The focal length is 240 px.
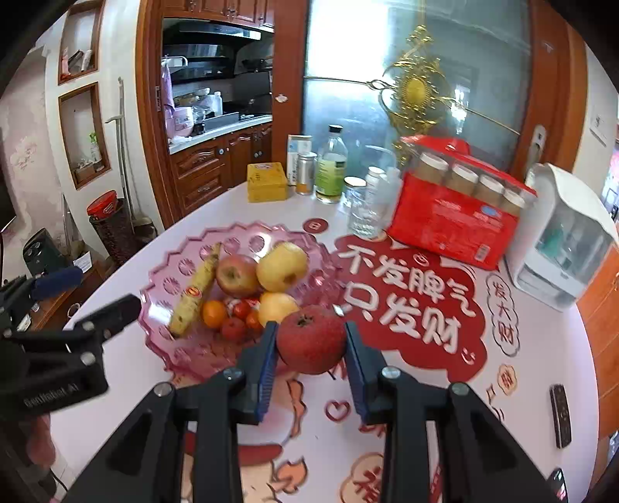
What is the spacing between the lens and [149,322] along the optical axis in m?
0.231

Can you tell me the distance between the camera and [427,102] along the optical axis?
419 mm

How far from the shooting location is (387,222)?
490mm

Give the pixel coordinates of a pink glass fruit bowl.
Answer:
(170, 286)

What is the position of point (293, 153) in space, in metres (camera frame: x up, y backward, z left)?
(0.312, -0.604, 0.049)

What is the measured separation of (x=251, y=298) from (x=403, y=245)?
1.092ft

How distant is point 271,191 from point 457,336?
51.4 centimetres

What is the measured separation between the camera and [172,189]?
107.0cm

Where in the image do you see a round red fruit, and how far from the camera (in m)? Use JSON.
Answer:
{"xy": [312, 341], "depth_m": 0.095}

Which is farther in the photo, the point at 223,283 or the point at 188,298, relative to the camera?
the point at 223,283

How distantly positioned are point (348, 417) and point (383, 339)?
12.3 centimetres

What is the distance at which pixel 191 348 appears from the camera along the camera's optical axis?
247 mm

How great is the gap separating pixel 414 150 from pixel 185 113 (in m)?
1.317

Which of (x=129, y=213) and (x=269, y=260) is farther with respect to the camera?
(x=129, y=213)

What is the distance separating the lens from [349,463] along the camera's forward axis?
189 mm

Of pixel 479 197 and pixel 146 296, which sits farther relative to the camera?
pixel 479 197

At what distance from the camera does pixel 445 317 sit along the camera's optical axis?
1.129 ft

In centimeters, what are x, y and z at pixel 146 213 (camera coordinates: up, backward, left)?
(33.5, -120.4, 103.5)

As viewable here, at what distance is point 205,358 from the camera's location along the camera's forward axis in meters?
0.239
